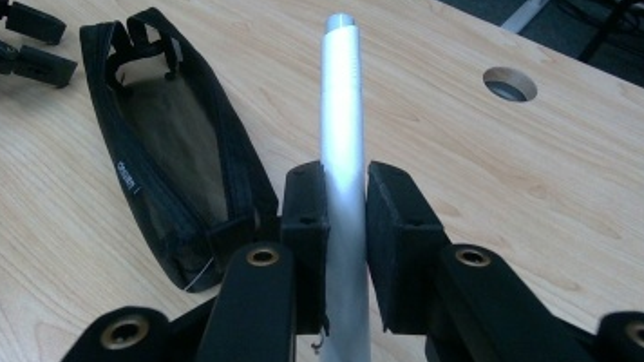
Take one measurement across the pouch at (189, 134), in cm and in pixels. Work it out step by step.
Actual span ≈ 6.9 cm
Edges: (115, 172), (234, 113)
Span in pixels = sqrt((234 - 115)^2 + (172 - 113)^2) = 133 px
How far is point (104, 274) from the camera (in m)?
0.23
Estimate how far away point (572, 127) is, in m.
0.33
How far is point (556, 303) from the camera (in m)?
0.24
